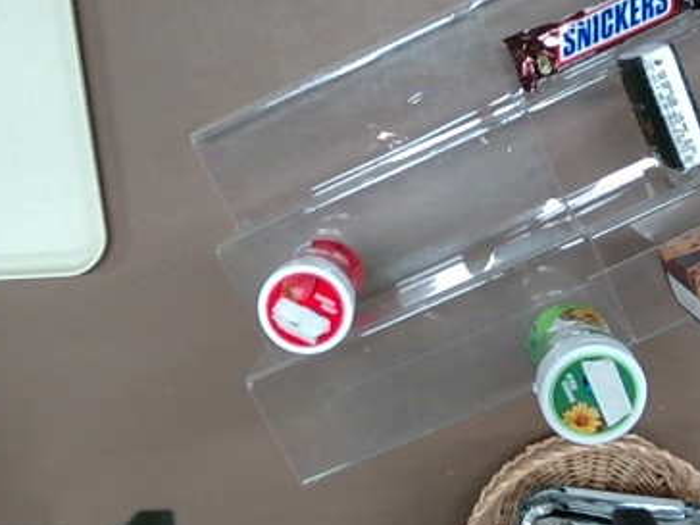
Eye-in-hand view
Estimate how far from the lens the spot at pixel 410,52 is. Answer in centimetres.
54.5 centimetres.

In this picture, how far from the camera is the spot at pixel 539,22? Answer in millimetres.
526 millimetres.

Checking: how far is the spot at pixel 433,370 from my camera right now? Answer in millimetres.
510 millimetres.

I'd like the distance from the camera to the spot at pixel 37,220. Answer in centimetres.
62.2 centimetres.

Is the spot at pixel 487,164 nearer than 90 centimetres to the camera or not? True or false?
True.

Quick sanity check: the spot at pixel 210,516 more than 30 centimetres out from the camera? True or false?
True.

